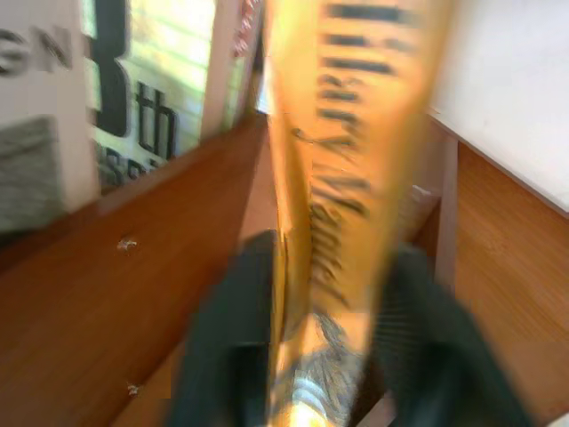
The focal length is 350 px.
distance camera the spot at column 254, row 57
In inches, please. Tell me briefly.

The camera is 7.6 inches from the spot at column 254, row 57.

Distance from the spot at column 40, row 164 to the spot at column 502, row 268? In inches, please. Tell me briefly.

About 12.4 inches, straight-line.

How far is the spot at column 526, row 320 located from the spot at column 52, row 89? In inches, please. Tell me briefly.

About 13.1 inches.

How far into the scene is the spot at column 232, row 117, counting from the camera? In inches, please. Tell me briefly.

It's about 8.0 inches away.

